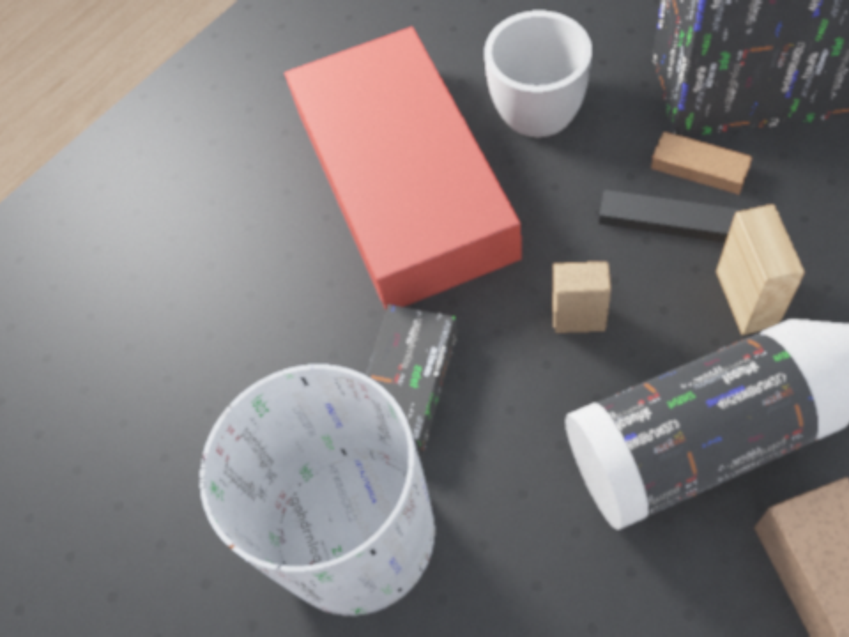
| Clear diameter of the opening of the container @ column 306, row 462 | 90 millimetres |
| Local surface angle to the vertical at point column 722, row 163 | 90° |
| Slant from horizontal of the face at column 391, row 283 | 89° |
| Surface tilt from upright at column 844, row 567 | 90° |
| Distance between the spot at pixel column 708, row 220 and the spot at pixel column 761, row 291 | 87 millimetres |
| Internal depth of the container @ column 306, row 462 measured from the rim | 118 millimetres |
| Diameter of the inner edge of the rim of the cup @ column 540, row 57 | 60 millimetres |
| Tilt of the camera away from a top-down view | 28° |
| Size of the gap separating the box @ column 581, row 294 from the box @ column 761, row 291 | 74 millimetres |
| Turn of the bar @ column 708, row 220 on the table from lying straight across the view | 14° |
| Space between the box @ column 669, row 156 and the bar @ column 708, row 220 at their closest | 19 millimetres |
